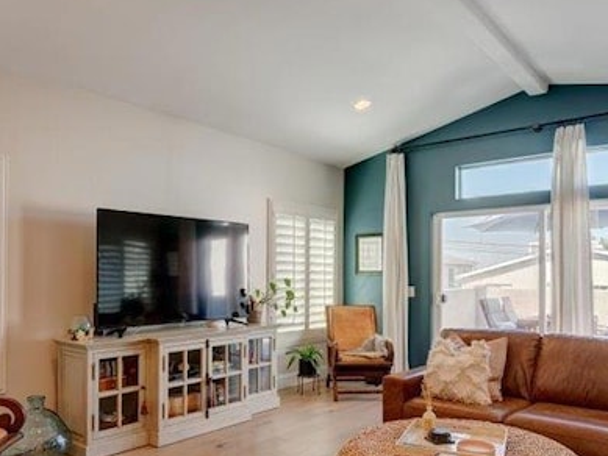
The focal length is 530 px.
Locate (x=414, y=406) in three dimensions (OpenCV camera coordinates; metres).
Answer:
(0.73, 1.17, 3.46)

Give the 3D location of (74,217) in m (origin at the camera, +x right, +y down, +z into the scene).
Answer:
(-1.76, -0.07, 4.12)

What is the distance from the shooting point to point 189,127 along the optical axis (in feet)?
16.4

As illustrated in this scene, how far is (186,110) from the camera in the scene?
4.76m

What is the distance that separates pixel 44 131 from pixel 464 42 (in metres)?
3.30

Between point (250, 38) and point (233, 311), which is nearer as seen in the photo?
point (250, 38)

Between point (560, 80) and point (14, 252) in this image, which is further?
point (560, 80)

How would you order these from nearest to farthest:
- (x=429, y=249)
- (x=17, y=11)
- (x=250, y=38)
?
(x=17, y=11), (x=250, y=38), (x=429, y=249)

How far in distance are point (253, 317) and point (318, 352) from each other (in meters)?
1.17

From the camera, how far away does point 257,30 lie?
12.3ft

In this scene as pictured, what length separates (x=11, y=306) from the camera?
3.73m

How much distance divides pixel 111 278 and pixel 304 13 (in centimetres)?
233

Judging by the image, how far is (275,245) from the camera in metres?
5.77

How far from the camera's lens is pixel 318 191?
6411 millimetres

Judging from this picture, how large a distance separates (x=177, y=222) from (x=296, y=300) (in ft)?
6.73

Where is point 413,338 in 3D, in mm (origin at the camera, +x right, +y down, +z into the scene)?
(1258, 1269, 6095)

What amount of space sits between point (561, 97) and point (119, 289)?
4426 mm

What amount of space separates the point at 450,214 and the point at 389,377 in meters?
2.80

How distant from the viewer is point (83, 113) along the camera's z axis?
4.20 meters

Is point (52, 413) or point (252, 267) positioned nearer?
point (52, 413)

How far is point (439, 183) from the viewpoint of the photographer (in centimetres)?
602

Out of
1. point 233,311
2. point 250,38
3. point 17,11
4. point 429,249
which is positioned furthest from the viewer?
point 429,249

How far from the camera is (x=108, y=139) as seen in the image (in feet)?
14.3
